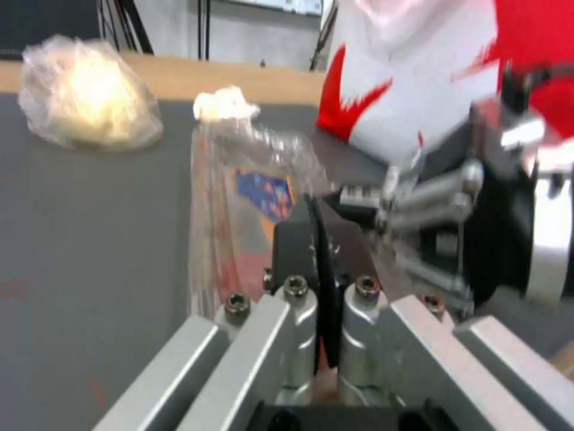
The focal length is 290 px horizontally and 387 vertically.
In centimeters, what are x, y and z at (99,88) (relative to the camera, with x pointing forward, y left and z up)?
(23.6, 15.4, 7.9)

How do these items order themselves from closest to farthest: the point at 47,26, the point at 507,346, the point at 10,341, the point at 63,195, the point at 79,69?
the point at 507,346 < the point at 10,341 < the point at 63,195 < the point at 79,69 < the point at 47,26

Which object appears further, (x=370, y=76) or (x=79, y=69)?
(x=370, y=76)

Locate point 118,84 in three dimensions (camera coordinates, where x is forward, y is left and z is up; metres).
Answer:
(0.245, 0.144, 0.085)

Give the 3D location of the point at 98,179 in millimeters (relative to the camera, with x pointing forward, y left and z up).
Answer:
(215, 141, 21)

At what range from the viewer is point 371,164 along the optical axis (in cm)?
32.7

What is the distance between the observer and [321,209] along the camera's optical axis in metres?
0.138

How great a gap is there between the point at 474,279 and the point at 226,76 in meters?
0.515

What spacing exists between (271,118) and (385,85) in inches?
6.35

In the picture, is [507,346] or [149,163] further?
[149,163]

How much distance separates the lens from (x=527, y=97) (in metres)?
0.154

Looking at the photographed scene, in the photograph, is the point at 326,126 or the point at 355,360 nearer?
the point at 355,360

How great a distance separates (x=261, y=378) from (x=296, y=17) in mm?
3398

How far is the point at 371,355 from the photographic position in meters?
0.091

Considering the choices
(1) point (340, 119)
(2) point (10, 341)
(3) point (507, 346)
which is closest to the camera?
(3) point (507, 346)

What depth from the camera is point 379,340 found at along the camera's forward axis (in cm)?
8.7

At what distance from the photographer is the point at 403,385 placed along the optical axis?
8.0cm

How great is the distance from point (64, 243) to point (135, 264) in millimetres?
43

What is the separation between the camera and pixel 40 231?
168mm

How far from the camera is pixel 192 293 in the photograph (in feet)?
0.520

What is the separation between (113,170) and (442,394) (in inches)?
9.61

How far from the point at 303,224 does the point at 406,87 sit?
192mm

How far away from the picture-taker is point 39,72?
0.234 meters
